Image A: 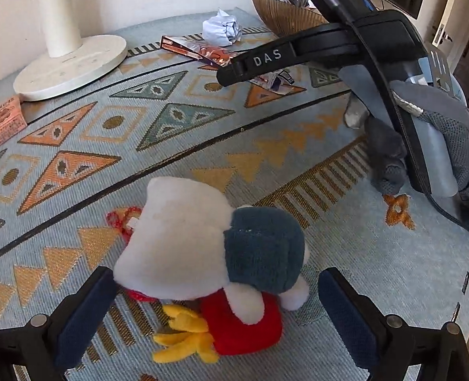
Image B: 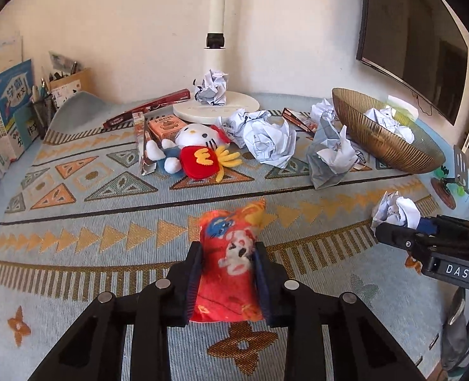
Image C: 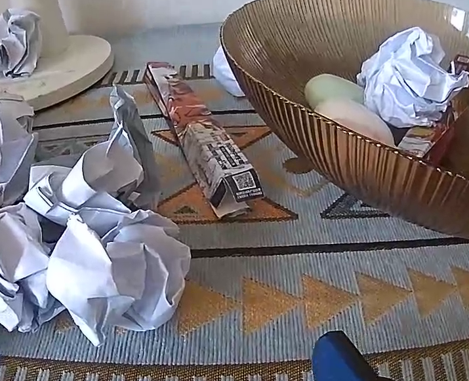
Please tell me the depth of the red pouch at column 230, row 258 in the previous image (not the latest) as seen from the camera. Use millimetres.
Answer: Approx. 100 mm
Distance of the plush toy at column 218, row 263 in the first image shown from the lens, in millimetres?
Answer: Approx. 90 mm
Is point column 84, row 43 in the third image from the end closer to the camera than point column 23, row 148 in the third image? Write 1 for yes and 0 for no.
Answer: 0
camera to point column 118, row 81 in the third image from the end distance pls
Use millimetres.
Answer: Approx. 214 mm
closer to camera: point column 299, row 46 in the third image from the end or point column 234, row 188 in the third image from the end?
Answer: Point column 299, row 46 in the third image from the end
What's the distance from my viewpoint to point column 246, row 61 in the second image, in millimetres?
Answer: Approx. 371 mm
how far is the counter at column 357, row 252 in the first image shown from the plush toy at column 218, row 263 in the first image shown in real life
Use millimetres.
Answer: Approx. 96 mm
